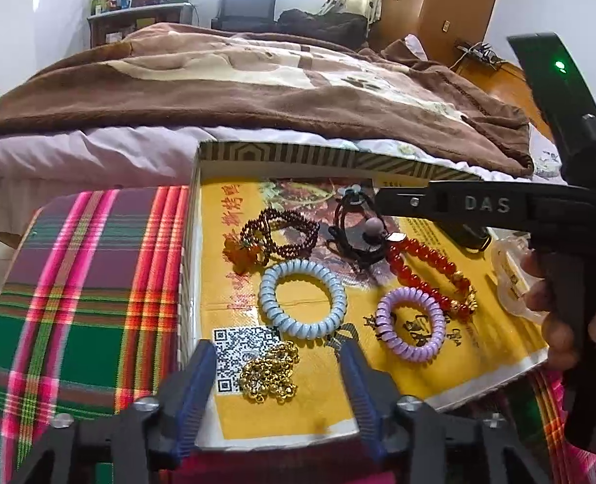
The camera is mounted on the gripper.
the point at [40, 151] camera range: 32 cm
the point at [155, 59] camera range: 57 cm
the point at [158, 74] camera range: 56 cm
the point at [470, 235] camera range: 25 cm
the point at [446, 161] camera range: 54 cm
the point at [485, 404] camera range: 15 cm
